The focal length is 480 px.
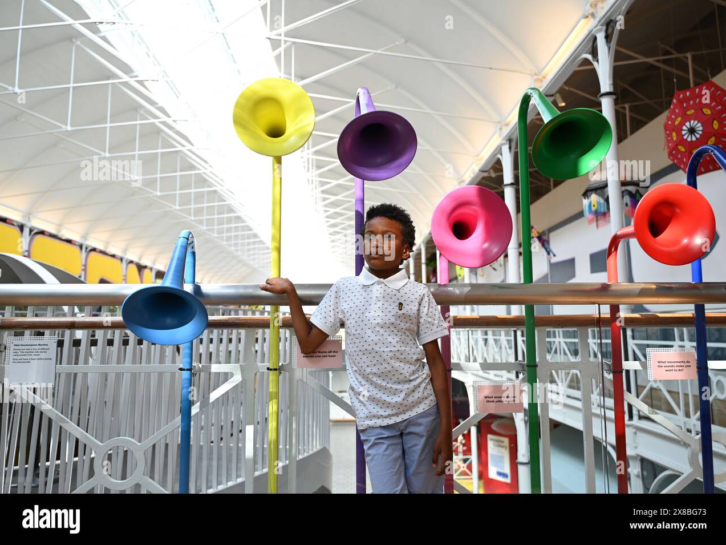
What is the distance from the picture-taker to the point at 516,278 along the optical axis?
8.21m

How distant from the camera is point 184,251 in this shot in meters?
1.40

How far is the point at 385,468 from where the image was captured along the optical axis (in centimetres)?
139

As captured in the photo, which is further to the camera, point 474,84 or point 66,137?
point 66,137

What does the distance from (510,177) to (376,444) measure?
24.0ft

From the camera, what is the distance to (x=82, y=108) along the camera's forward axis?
1125 centimetres

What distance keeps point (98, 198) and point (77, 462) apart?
15115 millimetres

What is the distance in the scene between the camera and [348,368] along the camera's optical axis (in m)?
1.49

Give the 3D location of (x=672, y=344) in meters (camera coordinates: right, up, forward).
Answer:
(1.17, -0.27, 1.81)

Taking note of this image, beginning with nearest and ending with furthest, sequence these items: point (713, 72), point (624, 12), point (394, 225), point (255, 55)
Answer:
point (394, 225) < point (624, 12) < point (713, 72) < point (255, 55)

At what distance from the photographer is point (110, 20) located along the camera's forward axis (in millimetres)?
7093

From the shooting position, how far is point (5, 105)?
32.5ft

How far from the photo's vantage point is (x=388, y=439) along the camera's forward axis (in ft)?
4.61

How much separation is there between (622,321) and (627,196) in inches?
239

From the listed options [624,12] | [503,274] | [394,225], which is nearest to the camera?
[394,225]

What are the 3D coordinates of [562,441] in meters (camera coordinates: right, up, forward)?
(1.11, -0.94, 2.66)

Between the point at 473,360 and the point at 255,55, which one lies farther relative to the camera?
the point at 255,55

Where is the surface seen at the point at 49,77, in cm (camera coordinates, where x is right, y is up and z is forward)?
(-652, 405, 995)

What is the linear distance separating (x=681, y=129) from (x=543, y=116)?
2.97m

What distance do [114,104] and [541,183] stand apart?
10.8 metres

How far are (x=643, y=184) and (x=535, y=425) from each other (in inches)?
256

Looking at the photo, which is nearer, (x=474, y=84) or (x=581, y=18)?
(x=581, y=18)

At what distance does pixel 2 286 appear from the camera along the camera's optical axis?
60.8 inches
